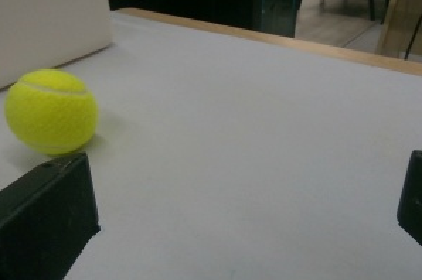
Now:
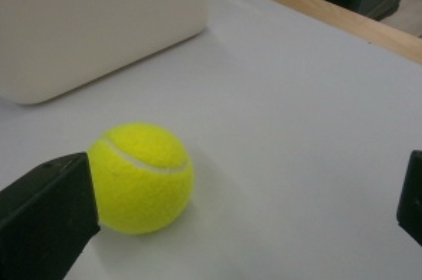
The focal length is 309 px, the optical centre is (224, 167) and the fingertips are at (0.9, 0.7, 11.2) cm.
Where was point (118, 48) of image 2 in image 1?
[36, 54]
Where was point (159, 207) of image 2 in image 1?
[68, 119]
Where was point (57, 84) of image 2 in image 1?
out of view
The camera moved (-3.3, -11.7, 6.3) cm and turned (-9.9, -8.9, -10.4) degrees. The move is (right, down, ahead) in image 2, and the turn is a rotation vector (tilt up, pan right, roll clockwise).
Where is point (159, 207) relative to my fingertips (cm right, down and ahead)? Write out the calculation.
Same point in image 1: (68, 119)
Lens distortion: small
Without the rotation = (68, 119) rotated by (9.9, 8.9, 10.4) degrees = (134, 44)
Parallax in y = 44 - 207 = -163 px
Pixels from centre = 44 - 167 = -123 px
Depth = (focal length · move down - pixels from centre · move ahead) / parallax = (309 · (-11.7) - (-123) · 6.3) / (-163) = (-3615.3 - (-774.9)) / (-163) = -2840.4 / (-163) = 17.4 cm
Right of the camera = (x - centre x) · depth / focal length = (159 - 224) · 17.4 / 309 = -3.7 cm
Down from the camera = (y - centre y) · depth / focal length = (207 - 167) · 17.4 / 309 = 2.3 cm
From the fingertips = (right, down, depth) - fingertips = (-3.7, 2.3, 17.4) - (0.9, 0.7, 11.2) = (-4.6, 1.6, 6.2) cm
Between the fingers? no
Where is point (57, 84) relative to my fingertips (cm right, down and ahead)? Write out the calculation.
Same point in image 1: out of view, so can't triangulate
Depth ≈ 27.8 cm
Right of the camera ≈ -15.2 cm
Down from the camera ≈ -7.6 cm
From the fingertips = (right, down, depth) - fingertips = (-15.2, -7.6, 27.8) - (0.9, 0.7, 11.2) = (-16.1, -8.3, 16.6) cm
Between the fingers? no
